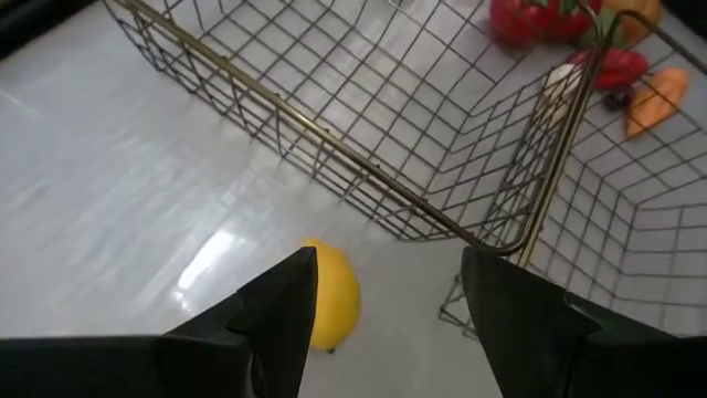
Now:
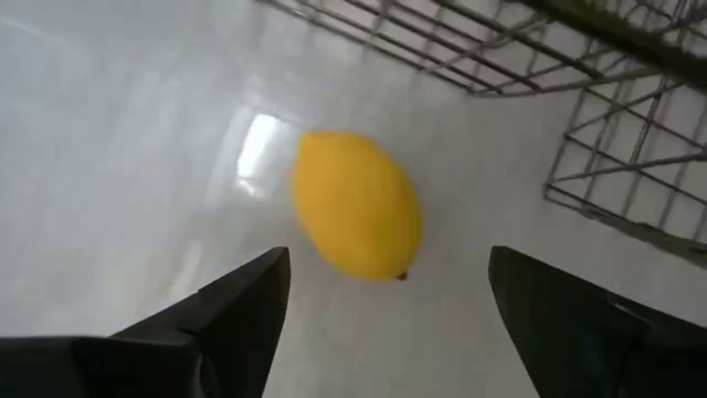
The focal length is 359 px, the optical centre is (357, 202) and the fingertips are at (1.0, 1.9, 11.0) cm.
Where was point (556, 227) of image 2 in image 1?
[445, 340]
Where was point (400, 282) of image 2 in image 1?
[329, 355]
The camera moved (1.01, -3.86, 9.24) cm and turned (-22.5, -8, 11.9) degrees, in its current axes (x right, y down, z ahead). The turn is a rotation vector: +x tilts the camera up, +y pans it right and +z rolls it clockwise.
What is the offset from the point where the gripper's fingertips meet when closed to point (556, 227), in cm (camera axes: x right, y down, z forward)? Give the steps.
Match in image 1: (445, 340)
Lens distortion: small
Without the rotation = (445, 340) rotated by (22.5, 8, -11.9) degrees = (506, 171)
Shift in y = 171 − 227 = -56 px
Pixels from centre = 171 − 202 = -31 px
Depth = (focal length × move down − pixels from centre × move ahead) ÷ shift = (359 × (-3.86) − (-31) × 9.24) ÷ (-56) = (-1385.74 − (-286.44)) ÷ (-56) = -1099.3 ÷ (-56) = 19.6 cm
Right of the camera ≈ 11.0 cm
Down from the camera ≈ 1.3 cm
Offset = (right, down, depth) − fingertips = (11.0, 1.3, 19.6) − (1.0, 1.9, 11.0) = (10.0, -0.6, 8.6) cm
Between the fingers? no
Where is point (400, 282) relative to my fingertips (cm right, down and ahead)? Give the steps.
Match in image 1: (329, 355)
Lens distortion: small
Without the rotation = (329, 355) rotated by (22.5, 8, -11.9) degrees = (395, 204)
Shift in y = 204 − 282 = -78 px
Pixels from centre = 204 − 202 = 2 px
Depth = (focal length × move down − pixels from centre × move ahead) ÷ shift = (359 × (-3.86) − 2 × 9.24) ÷ (-78) = (-1385.74 − 18.48) ÷ (-78) = -1404.22 ÷ (-78) = 18.0 cm
Right of the camera = (x − centre x) × depth ÷ focal length = (400 − 357) × 18.0 ÷ 359 = 2.2 cm
Down from the camera = (y − centre y) × depth ÷ focal length = (282 − 202) × 18.0 ÷ 359 = 4.0 cm
Offset = (right, down, depth) − fingertips = (2.2, 4.0, 18.0) − (1.0, 1.9, 11.0) = (1.2, 2.1, 7.0) cm
Between the fingers? no
